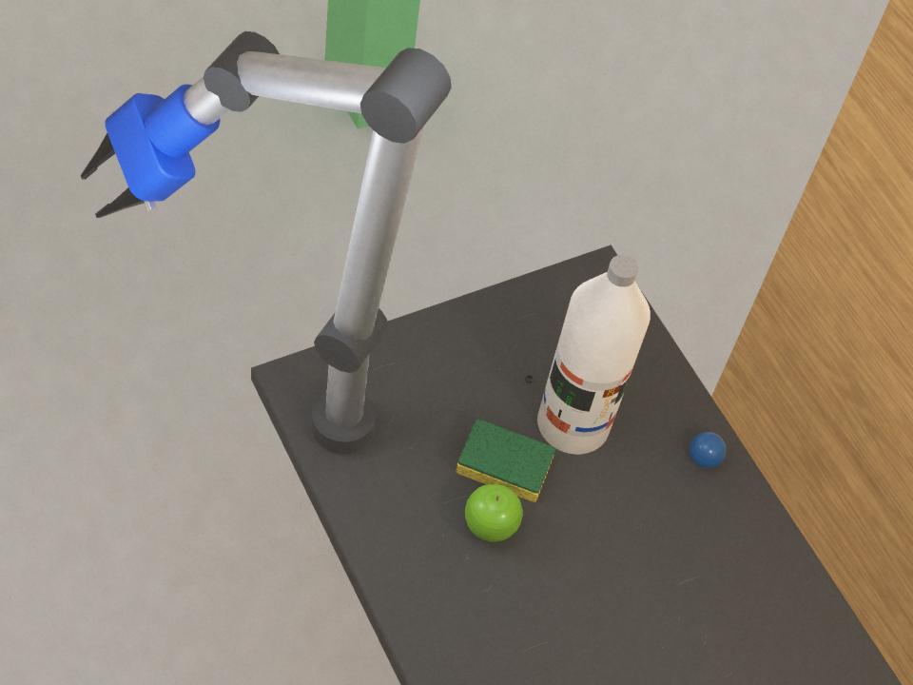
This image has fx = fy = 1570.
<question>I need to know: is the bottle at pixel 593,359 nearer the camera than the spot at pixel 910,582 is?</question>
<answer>Yes.</answer>
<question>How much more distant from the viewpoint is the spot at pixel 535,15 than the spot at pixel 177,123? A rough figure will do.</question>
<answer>1.8 m, approximately.</answer>
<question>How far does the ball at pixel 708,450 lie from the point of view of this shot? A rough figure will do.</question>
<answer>That's 1.8 m.</answer>
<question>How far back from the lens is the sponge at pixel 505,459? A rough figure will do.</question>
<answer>About 1.8 m from the camera.</answer>
